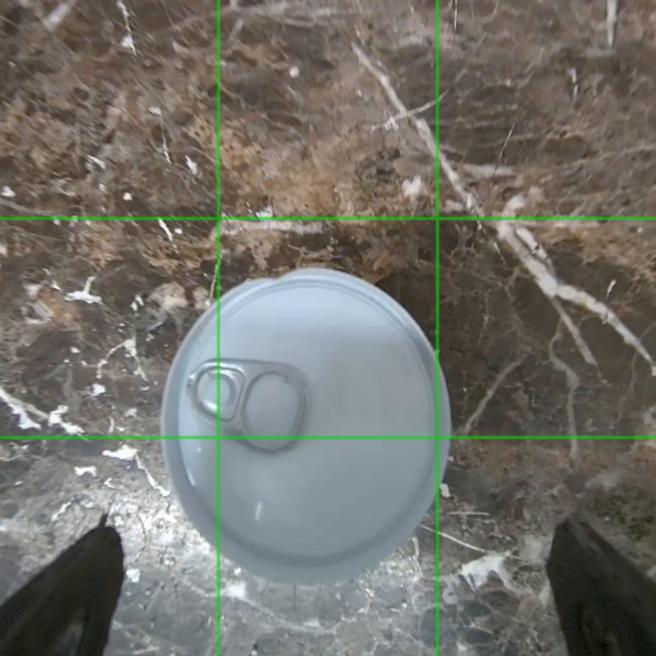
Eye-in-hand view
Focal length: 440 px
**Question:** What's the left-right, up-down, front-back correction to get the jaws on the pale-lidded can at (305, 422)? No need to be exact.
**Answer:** Left: 0 inches; up: 0 inches; forward: 1 inch

